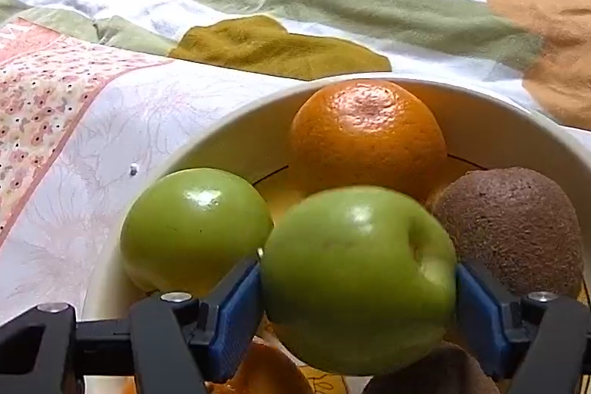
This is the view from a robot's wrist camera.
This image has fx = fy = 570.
**Question:** Confirm or deny: the apple at (x=355, y=267) is wider than 8 centimeters.
**Answer:** No.

**Question:** Estimate how far the apple at (x=355, y=267) lies from the small orange at (x=365, y=130) in the physical scene.
**Answer:** They're about 9.2 centimeters apart.

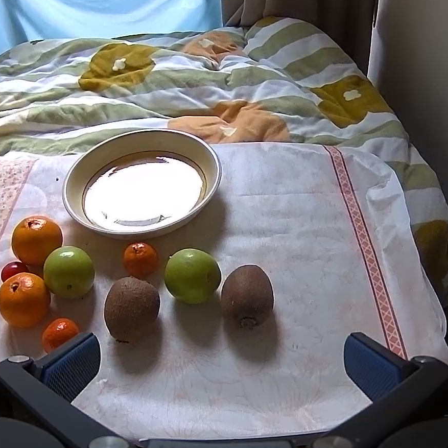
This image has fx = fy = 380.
**Question:** Confirm or deny: the kiwi at (x=245, y=299) is wider than 3 centimeters.
**Answer:** Yes.

**Question:** Estimate how far the patterned cloth at (x=277, y=80) lies from the small red tomato at (x=16, y=266) in the physical scene.
**Answer:** They're about 84.2 centimeters apart.

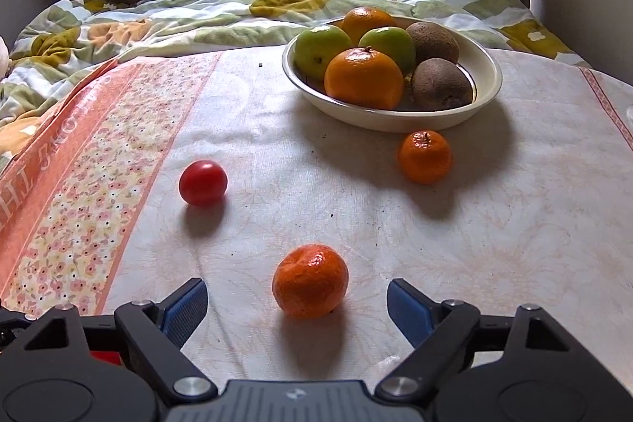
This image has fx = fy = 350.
**Question:** Estimate how far the sheet at (x=550, y=209) lies from the bowl at (x=477, y=64) in the physical scene.
**Answer:** They're about 16.6 centimeters apart.

